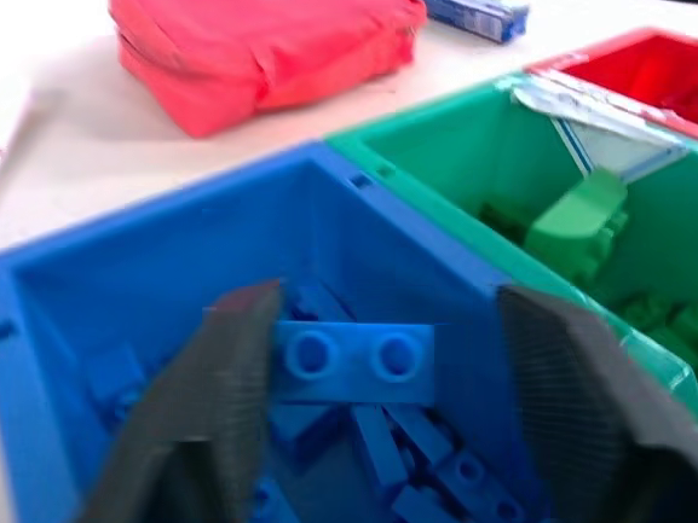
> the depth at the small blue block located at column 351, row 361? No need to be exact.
10 centimeters.
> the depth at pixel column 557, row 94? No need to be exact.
22 centimeters.
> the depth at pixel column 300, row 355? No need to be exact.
10 centimeters.
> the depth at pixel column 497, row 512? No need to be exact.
15 centimeters.
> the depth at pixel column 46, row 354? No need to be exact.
13 centimeters.
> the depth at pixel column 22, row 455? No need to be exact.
10 centimeters.
